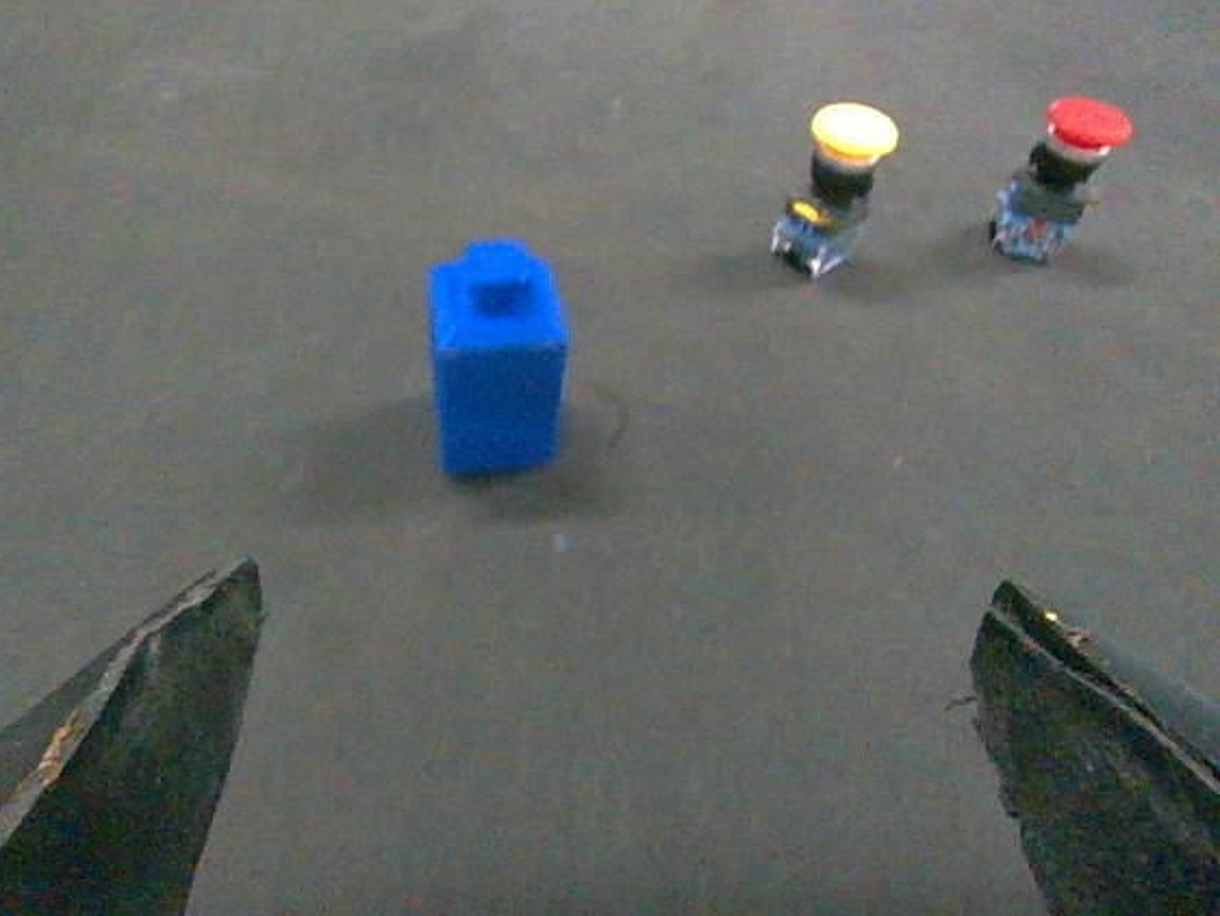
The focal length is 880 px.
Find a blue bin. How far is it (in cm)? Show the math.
Position in the image: (498, 331)
Edges: (432, 361), (564, 352)
Apparent size = √((564 - 432)² + (361 - 352)²) = 132 px
True size ≈ 4.6 cm
Depth = focal length · true size / apparent size = 880 · 4.6 / 132 = 30.7 cm
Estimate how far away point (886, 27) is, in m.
0.710
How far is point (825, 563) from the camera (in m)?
0.337
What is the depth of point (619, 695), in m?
0.295
